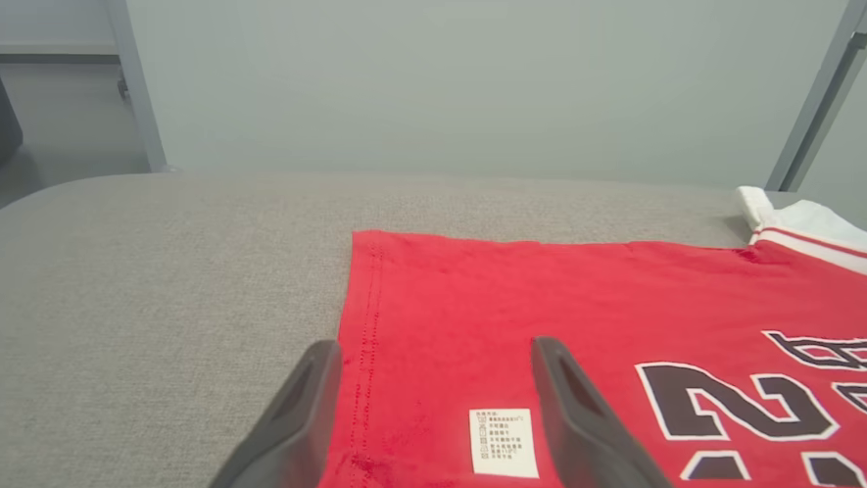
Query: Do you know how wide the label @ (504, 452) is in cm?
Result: 2.5 centimetres wide.
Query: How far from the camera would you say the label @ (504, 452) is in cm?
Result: It's roughly 19.4 centimetres from the lens.
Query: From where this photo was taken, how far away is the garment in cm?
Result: 23.7 centimetres, roughly.
